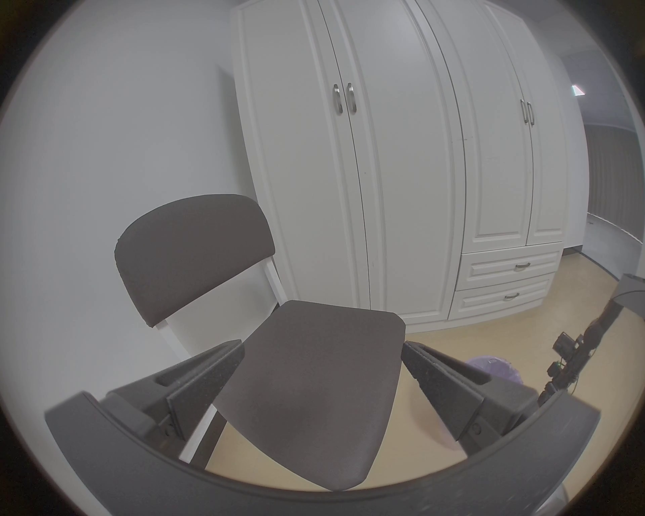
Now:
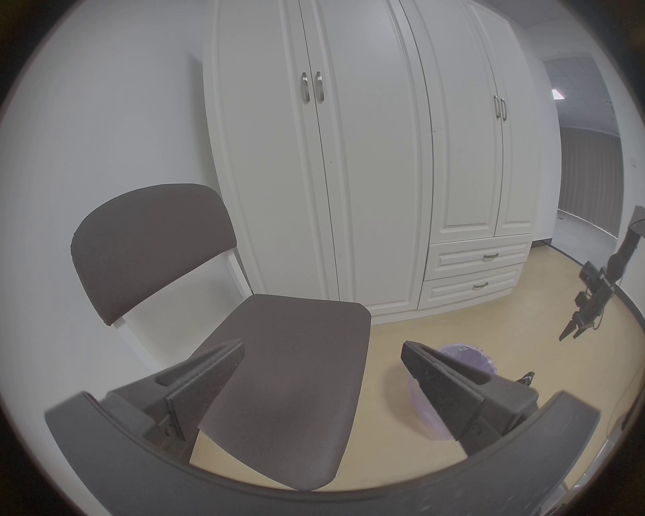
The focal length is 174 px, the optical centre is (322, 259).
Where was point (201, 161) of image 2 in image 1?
[235, 170]
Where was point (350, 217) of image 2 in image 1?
[384, 226]
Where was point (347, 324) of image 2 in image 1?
[381, 333]
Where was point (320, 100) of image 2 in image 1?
[353, 111]
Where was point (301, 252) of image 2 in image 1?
[335, 260]
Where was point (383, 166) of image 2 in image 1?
[416, 176]
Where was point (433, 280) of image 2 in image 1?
[464, 290]
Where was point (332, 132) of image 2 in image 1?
[365, 144]
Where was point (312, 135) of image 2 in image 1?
[346, 147]
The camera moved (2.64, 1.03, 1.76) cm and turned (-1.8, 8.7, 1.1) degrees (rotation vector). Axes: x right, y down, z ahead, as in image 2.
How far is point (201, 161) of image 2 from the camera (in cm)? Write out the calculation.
Same point in image 1: (235, 170)
Lens distortion: too large to triangulate
Estimated depth ≈ 69.8 cm
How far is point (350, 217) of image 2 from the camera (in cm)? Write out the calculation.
Same point in image 1: (384, 226)
Lens distortion: small
Corrected for the turn = (384, 226) rotated by (1.8, -8.7, -1.1) degrees = (355, 221)
Shift in x = 355 − 350 = 5 px, too small to triangulate
Estimated depth ≈ 62.4 cm
